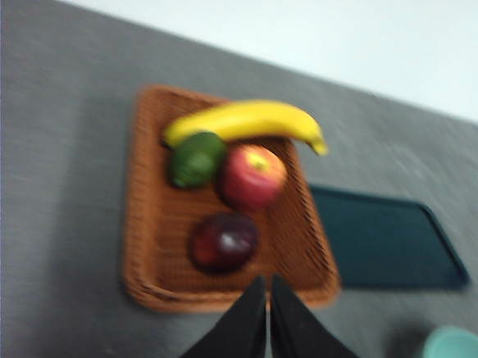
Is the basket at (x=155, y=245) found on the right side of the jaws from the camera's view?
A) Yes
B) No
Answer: B
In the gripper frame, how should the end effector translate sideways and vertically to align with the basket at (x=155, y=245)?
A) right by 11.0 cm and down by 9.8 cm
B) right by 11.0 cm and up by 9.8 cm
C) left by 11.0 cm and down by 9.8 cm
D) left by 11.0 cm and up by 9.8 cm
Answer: C
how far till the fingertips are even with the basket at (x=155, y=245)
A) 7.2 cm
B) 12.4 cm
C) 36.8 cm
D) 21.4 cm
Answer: D
